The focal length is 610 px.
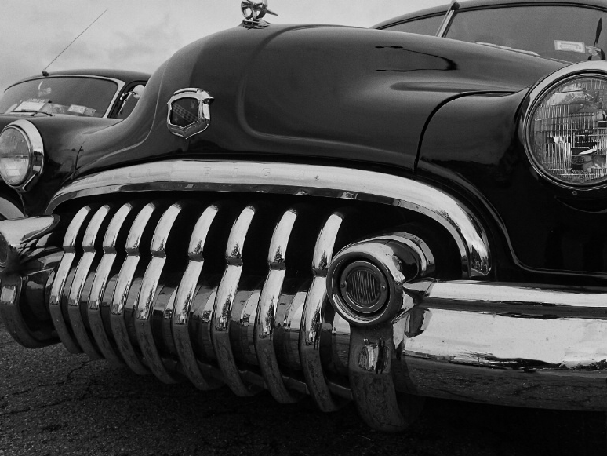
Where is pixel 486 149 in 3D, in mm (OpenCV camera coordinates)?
(405, -173, 1327)

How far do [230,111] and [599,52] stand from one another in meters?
1.85

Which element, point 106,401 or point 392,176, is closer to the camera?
point 392,176

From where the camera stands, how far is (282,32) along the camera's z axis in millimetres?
1829

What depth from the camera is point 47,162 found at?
213 cm

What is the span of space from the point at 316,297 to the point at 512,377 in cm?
43

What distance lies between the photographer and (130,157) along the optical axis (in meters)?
1.81

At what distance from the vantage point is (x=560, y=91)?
122cm

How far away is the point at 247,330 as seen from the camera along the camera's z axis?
4.52 feet

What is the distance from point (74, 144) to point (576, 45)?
6.97 ft

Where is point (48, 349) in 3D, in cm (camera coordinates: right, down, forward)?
(-111, 53, 267)

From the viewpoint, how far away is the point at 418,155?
4.60 ft

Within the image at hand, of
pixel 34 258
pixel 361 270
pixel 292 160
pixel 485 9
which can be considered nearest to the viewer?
pixel 361 270

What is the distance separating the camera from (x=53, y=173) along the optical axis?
212cm

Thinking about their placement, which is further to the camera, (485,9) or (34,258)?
(485,9)

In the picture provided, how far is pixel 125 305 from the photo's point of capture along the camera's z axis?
156 centimetres

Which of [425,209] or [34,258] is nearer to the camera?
[425,209]

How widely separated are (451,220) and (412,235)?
90mm

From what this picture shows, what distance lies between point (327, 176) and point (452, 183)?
29 cm

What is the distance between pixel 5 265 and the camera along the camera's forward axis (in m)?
1.82

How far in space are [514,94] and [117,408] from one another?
5.04ft

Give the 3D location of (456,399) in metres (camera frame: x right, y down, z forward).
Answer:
(0.30, 0.34, 1.20)

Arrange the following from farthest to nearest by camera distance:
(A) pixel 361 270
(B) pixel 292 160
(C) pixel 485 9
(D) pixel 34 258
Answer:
(C) pixel 485 9 > (D) pixel 34 258 > (B) pixel 292 160 > (A) pixel 361 270
